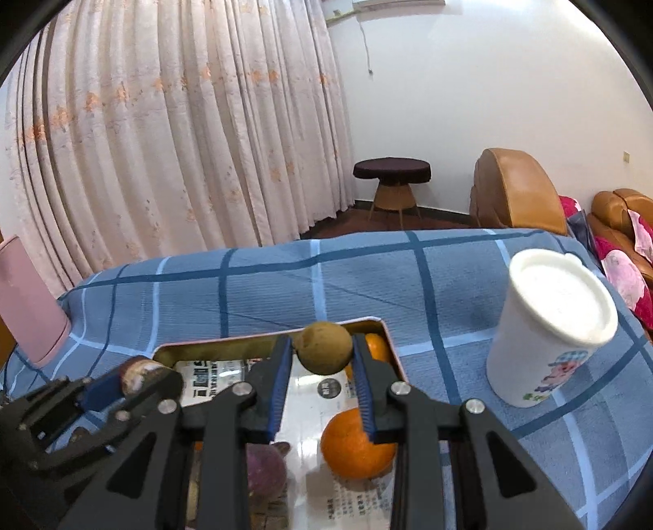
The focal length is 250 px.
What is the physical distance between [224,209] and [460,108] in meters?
2.02

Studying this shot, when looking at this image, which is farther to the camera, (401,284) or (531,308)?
(401,284)

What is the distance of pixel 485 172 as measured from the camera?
106.8cm

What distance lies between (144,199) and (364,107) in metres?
2.01

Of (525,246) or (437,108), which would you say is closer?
(525,246)

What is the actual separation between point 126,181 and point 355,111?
2.03 meters

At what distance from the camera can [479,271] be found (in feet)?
0.70

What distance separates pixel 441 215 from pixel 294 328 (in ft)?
7.58

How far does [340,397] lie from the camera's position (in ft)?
0.58

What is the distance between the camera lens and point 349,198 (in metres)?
2.40

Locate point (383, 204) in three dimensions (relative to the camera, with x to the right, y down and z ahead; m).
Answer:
(0.511, -0.591, 1.869)

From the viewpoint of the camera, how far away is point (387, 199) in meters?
1.84

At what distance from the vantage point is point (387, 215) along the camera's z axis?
2093mm

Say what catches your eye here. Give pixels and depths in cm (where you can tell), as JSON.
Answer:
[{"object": "blurred purple fruit", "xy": [265, 469], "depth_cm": 10.2}, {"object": "pink cylinder", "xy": [31, 302]}, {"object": "larger orange", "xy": [357, 447], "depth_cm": 11.4}, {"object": "tall white lidded cup", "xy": [551, 326]}]

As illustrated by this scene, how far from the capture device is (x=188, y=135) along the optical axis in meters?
0.95

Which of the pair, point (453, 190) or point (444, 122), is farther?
point (453, 190)

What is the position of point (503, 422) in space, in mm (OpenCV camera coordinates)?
(139, 108, 126)

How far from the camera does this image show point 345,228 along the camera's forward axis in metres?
2.10
